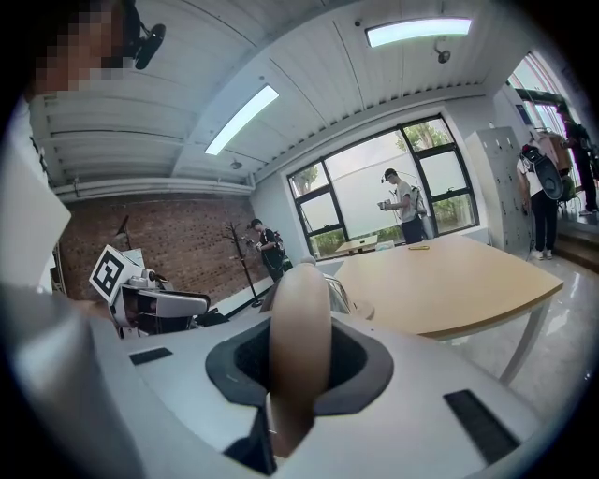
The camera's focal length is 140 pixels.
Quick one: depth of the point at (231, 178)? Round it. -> About 295 centimeters from the camera.
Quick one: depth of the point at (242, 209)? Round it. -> About 320 centimeters from the camera.
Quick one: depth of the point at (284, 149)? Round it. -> About 255 centimeters from the camera.
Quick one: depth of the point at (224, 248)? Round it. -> About 258 centimeters from the camera.
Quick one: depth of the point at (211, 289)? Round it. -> About 217 centimeters from the camera.
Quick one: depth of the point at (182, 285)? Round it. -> About 181 centimeters from the camera.
